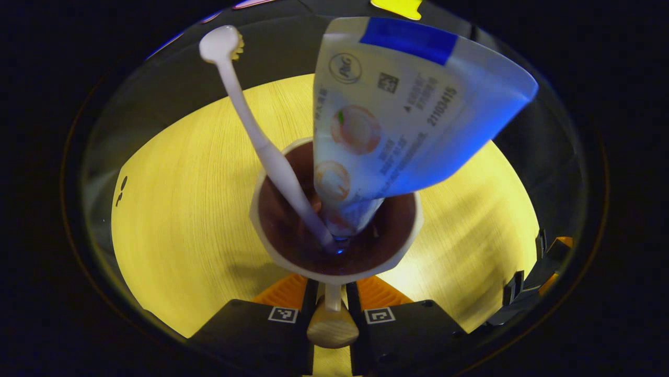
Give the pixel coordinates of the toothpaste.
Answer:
(397,115)

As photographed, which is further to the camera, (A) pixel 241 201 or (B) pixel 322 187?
(A) pixel 241 201

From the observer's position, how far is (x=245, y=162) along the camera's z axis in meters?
0.204

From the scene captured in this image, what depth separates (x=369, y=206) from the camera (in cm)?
7.2

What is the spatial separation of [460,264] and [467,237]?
0.043 m

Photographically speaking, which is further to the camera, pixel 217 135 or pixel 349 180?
pixel 217 135

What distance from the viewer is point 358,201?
6.6cm

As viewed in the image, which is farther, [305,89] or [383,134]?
[305,89]

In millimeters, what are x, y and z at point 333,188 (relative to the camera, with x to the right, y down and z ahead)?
(0, -2, 66)

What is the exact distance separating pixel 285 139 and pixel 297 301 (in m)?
0.225

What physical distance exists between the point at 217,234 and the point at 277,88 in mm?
349

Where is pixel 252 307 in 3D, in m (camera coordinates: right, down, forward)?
(-0.043, 0.069, 0.062)

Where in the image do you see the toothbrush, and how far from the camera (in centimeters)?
(250, 125), 6.1 centimeters

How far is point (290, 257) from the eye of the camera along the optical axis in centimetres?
6.8

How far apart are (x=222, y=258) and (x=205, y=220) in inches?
2.44

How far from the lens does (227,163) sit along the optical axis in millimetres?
205

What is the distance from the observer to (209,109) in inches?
10.74

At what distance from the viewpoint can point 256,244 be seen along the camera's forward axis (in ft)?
0.526

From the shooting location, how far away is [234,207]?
0.581ft
